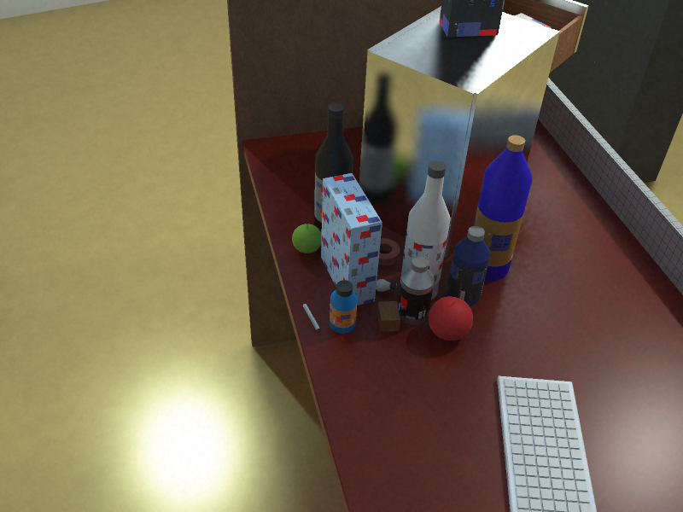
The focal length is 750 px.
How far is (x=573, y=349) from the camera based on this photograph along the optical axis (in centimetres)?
138.5

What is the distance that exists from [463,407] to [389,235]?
0.456m

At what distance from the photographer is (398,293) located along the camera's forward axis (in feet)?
4.843

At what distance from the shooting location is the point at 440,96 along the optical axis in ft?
4.393

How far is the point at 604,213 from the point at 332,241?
0.664m

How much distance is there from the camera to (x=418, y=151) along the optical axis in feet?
4.733

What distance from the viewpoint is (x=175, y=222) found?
2808 mm

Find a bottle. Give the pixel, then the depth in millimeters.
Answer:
(504, 205), 1378 millimeters

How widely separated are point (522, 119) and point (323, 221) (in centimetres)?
46.7

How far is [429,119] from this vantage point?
1.383 metres

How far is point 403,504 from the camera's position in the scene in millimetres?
1144

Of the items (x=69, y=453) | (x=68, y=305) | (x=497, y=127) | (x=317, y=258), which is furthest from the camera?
(x=68, y=305)

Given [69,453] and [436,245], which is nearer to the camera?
[436,245]

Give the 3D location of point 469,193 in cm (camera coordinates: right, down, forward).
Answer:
(25.3, -12.4, 148.0)

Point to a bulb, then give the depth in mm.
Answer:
(385, 285), 1461 mm

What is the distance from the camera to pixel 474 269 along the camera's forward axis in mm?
1389

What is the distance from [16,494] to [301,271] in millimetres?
1090

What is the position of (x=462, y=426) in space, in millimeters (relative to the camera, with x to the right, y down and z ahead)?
(203, 286, 1252)

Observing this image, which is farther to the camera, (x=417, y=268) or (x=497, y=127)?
(x=497, y=127)
